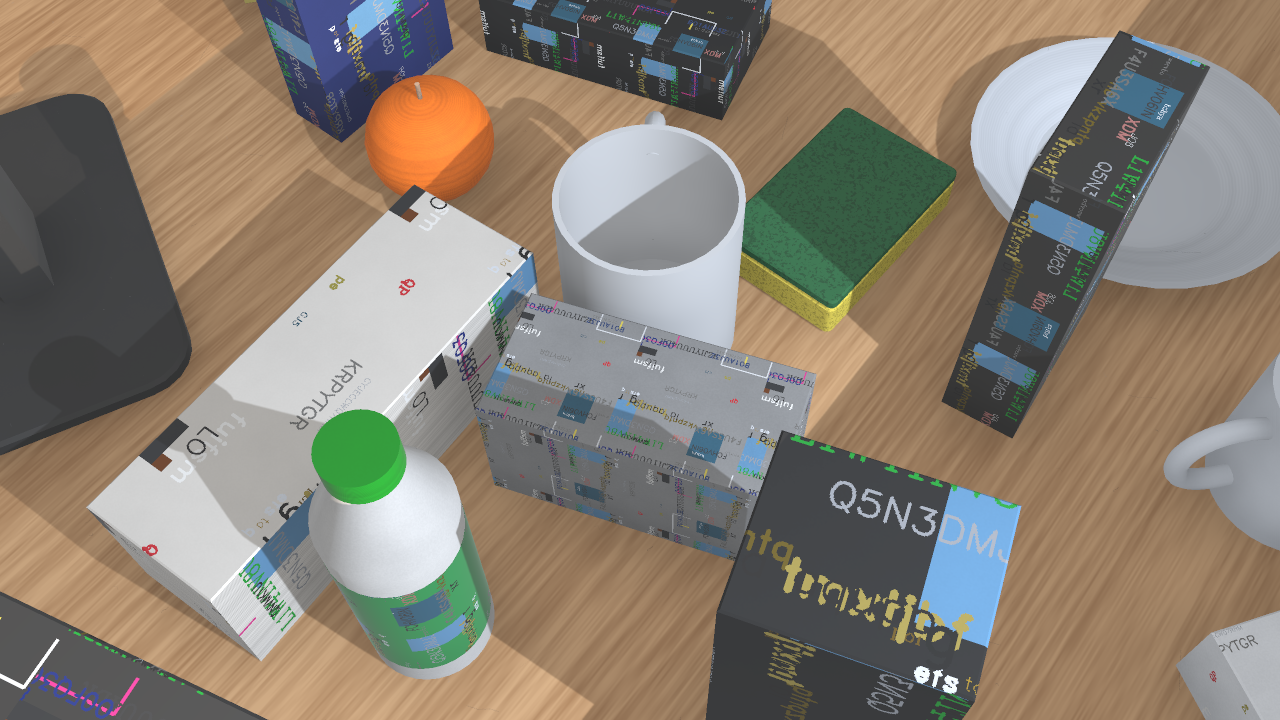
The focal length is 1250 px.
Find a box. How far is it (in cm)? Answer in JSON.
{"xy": [637, 423], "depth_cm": 53.0}
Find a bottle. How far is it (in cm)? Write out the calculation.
Pixel: (399, 546)
Opposite edges: (334, 579), (462, 506)
Size in pixels = sqrt((462 - 334)**2 + (579 - 506)**2) = 147 px
Real size ~ 5.3 cm
Distance = focal length * real size / size in pixels = 1250 * 5.3 / 147 = 45.1 cm
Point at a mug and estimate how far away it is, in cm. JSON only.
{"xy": [652, 224], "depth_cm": 63.8}
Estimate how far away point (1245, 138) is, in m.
0.69
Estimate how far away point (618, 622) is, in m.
0.56
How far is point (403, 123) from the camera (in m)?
0.64
